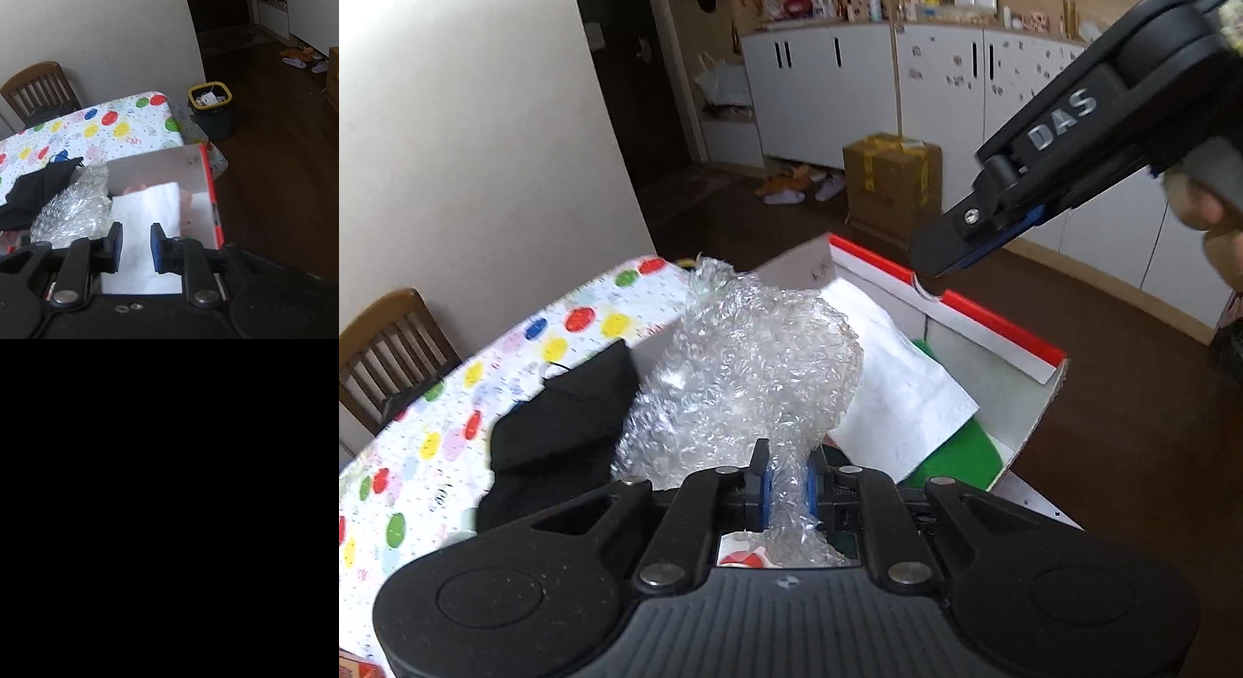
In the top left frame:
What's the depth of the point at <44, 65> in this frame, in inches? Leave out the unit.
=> 39.1
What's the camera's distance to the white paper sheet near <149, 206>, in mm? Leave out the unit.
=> 251
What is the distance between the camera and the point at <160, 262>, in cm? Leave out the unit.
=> 10.2
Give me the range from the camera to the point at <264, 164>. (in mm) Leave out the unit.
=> 1227
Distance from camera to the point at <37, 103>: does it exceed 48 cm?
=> Yes
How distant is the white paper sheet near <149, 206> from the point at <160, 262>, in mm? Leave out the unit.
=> 150
